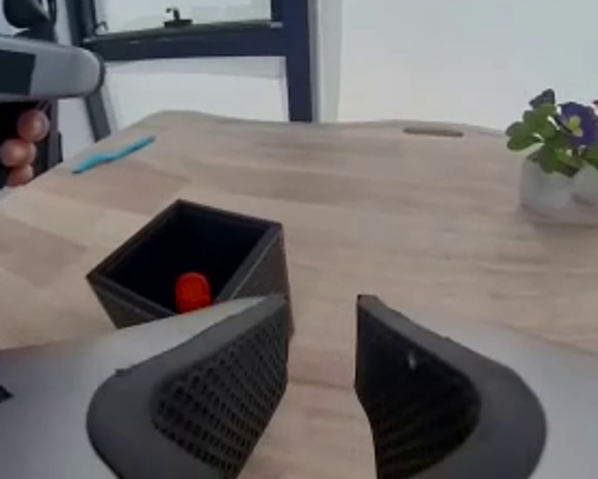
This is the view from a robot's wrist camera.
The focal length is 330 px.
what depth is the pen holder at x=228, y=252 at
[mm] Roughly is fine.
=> approx. 238 mm
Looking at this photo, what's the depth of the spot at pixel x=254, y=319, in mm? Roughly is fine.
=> approx. 102 mm
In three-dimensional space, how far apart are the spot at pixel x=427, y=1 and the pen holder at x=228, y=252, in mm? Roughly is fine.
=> approx. 884 mm
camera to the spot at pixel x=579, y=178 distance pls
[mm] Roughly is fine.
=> approx. 307 mm
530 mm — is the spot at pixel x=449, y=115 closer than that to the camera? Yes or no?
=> no
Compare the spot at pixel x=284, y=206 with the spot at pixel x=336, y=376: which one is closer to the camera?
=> the spot at pixel x=336, y=376
